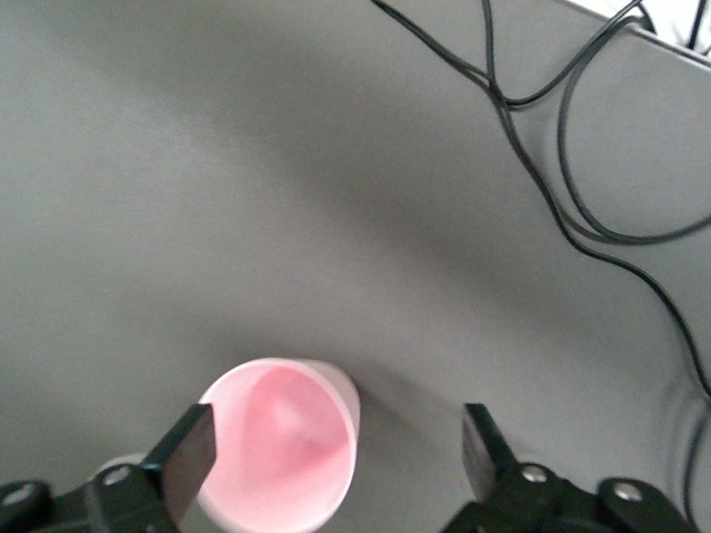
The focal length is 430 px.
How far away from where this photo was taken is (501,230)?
0.267 meters

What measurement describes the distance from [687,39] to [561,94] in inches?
3.49

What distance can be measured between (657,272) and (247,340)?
0.835 ft

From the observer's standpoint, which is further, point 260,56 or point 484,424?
point 260,56

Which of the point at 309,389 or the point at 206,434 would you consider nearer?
the point at 206,434

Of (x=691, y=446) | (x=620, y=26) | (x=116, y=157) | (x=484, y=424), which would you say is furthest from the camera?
(x=116, y=157)

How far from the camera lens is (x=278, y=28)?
1.000ft

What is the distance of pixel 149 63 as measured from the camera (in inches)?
12.37

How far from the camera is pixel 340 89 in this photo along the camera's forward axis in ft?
0.961

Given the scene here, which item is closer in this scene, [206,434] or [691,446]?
[206,434]

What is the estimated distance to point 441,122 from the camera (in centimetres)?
28.1

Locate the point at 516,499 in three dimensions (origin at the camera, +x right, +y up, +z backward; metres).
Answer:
(0.035, -0.051, -0.095)

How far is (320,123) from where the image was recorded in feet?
0.956

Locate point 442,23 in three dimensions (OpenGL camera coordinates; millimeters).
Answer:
(57, 166, -290)

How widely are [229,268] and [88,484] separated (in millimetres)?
191

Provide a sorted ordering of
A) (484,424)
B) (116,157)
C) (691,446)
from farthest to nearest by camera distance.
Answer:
(116,157), (691,446), (484,424)

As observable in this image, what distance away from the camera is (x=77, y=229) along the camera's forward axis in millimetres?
304

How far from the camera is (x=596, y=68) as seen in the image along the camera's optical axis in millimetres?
273

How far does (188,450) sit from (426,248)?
18.4cm

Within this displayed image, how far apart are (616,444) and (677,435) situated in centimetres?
3.3

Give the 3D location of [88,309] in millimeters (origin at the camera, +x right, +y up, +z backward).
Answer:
(-187, -28, -295)

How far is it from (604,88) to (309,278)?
0.734 ft

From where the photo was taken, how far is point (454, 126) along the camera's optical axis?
280mm
